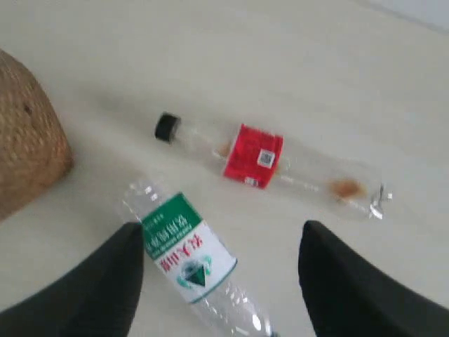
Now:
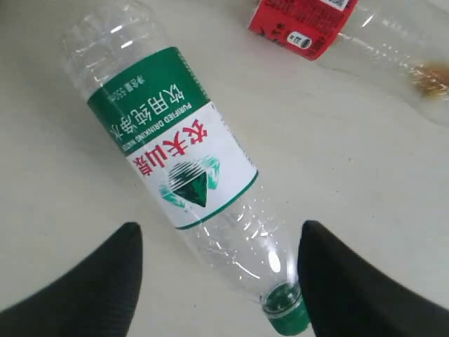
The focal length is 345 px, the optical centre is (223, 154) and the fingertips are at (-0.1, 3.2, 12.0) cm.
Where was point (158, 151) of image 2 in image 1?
[174, 255]
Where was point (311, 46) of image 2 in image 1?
[258, 184]
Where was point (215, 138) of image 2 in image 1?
[207, 243]
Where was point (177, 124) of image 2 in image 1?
[184, 238]
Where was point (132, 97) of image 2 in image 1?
[157, 225]
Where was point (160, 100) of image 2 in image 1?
[173, 225]
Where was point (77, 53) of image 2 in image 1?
[124, 203]
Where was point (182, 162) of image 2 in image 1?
[189, 260]
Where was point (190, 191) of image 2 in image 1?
[195, 278]
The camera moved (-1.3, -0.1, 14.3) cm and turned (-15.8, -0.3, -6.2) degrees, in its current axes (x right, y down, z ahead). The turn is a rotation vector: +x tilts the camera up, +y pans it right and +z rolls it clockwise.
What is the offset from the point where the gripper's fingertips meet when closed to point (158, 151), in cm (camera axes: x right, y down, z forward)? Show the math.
Match in image 1: (174, 255)
Lens distortion: small
Corrected for the turn = (174, 255) rotated by (15.8, 0.3, 6.2) degrees = (173, 152)
Parallax in x = 173 - 158 = 15 px
Pixels from centre = 173 - 223 = -50 px
Depth = (focal length · move right - pixels from centre · move ahead) / parallax = (345 · (-1.3) - (-50) · 14.3) / 15 = (-448.5 - (-715)) / 15 = 266.5 / 15 = 17.8 cm
Right of the camera = (x - centre x) · depth / focal length = (158 - 223) · 17.8 / 345 = -3.4 cm
Down from the camera = (y - centre y) · depth / focal length = (151 - 154) · 17.8 / 345 = -0.2 cm
From the fingertips = (right, down, depth) - fingertips = (-3.4, -0.2, 17.8) - (-0.1, 3.2, 12.0) = (-3.3, -3.4, 5.8) cm
Between the fingers? no
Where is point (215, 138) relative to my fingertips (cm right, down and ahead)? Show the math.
Match in image 1: (207, 243)
Lens distortion: small
Corrected for the turn = (207, 243) rotated by (15.8, 0.3, 6.2) degrees = (205, 144)
Parallax in x = 205 - 215 = -10 px
Pixels from centre = 205 - 223 = -18 px
Depth = (focal length · move right - pixels from centre · move ahead) / parallax = (345 · (-1.3) - (-18) · 14.3) / (-10) = (-448.5 - (-257.4)) / (-10) = -191.1 / (-10) = 19.1 cm
Right of the camera = (x - centre x) · depth / focal length = (215 - 223) · 19.1 / 345 = -0.4 cm
Down from the camera = (y - centre y) · depth / focal length = (138 - 154) · 19.1 / 345 = -0.9 cm
From the fingertips = (right, down, depth) - fingertips = (-0.4, -0.9, 19.1) - (-0.1, 3.2, 12.0) = (-0.3, -4.1, 7.1) cm
Between the fingers? no
